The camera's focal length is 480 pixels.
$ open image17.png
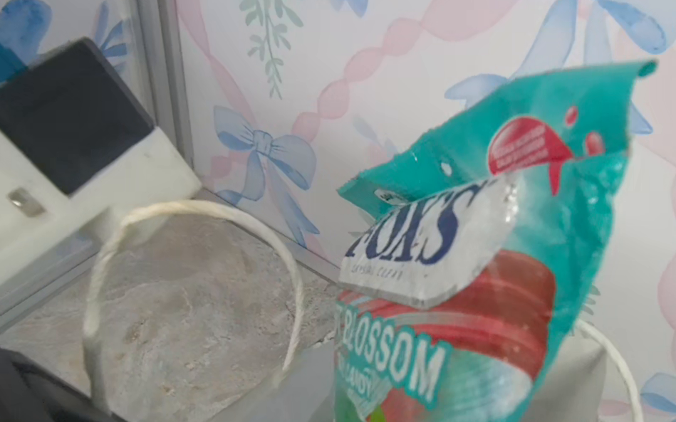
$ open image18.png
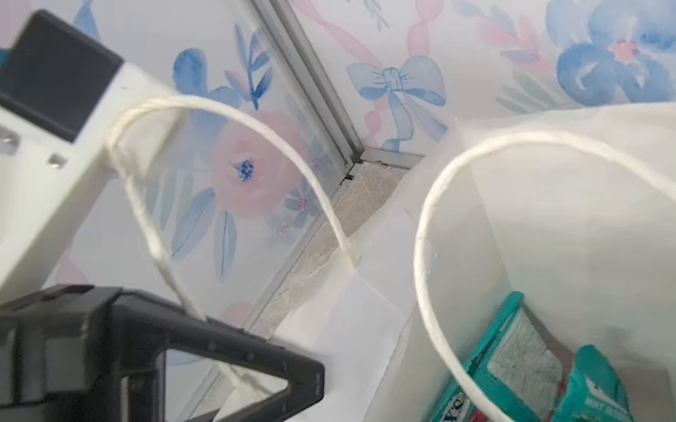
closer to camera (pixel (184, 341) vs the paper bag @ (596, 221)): Pixel (184, 341).
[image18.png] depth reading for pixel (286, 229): 70 cm.
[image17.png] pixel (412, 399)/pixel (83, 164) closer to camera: Pixel (412, 399).
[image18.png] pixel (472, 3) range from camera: 46 cm.
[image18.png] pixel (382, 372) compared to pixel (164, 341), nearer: Pixel (164, 341).
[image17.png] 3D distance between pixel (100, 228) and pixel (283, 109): 43 cm.
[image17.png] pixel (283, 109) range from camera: 56 cm.
